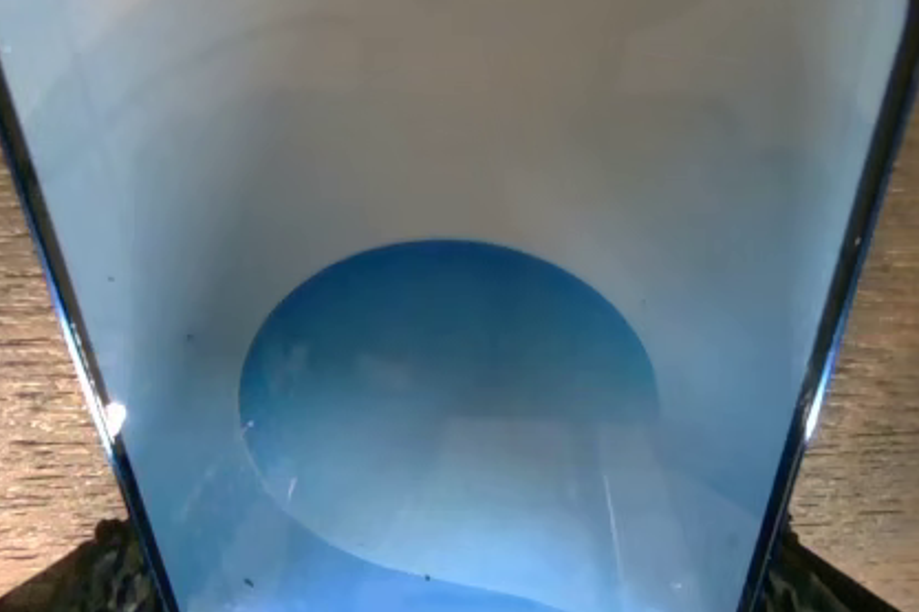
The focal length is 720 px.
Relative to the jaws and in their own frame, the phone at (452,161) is 0.00 m left, 0.06 m up and 0.01 m back.
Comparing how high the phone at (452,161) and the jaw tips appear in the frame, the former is higher.
